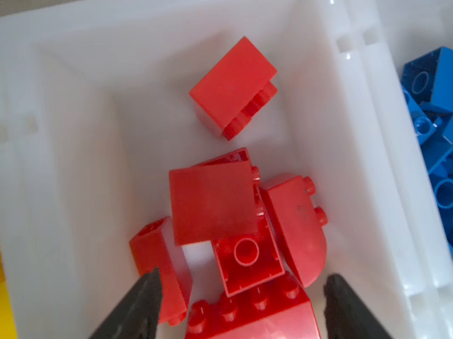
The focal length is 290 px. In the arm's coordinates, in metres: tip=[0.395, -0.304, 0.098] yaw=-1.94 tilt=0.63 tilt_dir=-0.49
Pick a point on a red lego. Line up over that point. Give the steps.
Red lego: at (245, 331)
Where the gripper would land: (239, 254)
Offset right in the image ≈ 0.002 m
Offset up in the image ≈ -0.031 m
Image right, in the arm's axes = (cos(yaw), sin(yaw)) = (cos(-1.94), sin(-1.94)) = (-0.361, -0.933)
Image up, in the arm's axes = (-sin(yaw), cos(yaw)) = (0.933, -0.361)
Move = offset right · image right + offset up · image up = 0.002 · (-0.361, -0.933) + (-0.031) · (0.933, -0.361) = (-0.030, 0.009) m
Target = tip + move = (0.395, -0.304) + (-0.030, 0.009) = (0.365, -0.295) m
Distance to move = √((-0.030)² + 0.009²) = 0.031 m
Lined up before moving (within 0.02 m)? 0.031 ≥ 0.02, so no
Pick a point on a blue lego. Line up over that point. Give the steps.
Blue lego: at (452, 82)
Where the gripper would land: (239, 254)
Offset right in the image ≈ 0.115 m
Offset up in the image ≈ 0.082 m
Image right, in the arm's axes = (cos(yaw), sin(yaw)) = (cos(-1.94), sin(-1.94)) = (-0.361, -0.933)
Image up, in the arm's axes = (-sin(yaw), cos(yaw)) = (0.933, -0.361)
Move = offset right · image right + offset up · image up = 0.115 · (-0.361, -0.933) + 0.082 · (0.933, -0.361) = (0.035, -0.137) m
Target = tip + move = (0.395, -0.304) + (0.035, -0.137) = (0.430, -0.441) m
Distance to move = √(0.035² + (-0.137)²) = 0.141 m
Lined up before moving (within 0.02 m)? 0.141 ≥ 0.02, so no
